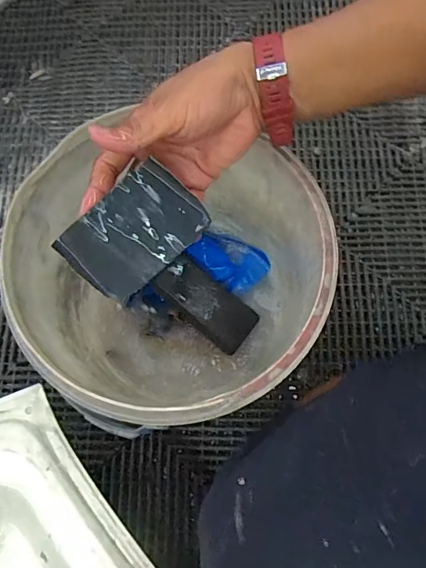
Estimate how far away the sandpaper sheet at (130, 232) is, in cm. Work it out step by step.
Edge pixels: (82, 278), (181, 184)
True size ≈ 10.5 cm
Size in the image = √((181 − 82)² + (278 − 184)²) = 137 px
Focal length ≈ 450 px
Depth = focal length × true size ÷ size in the image = 450 × 10.5 ÷ 137 = 34.5 cm
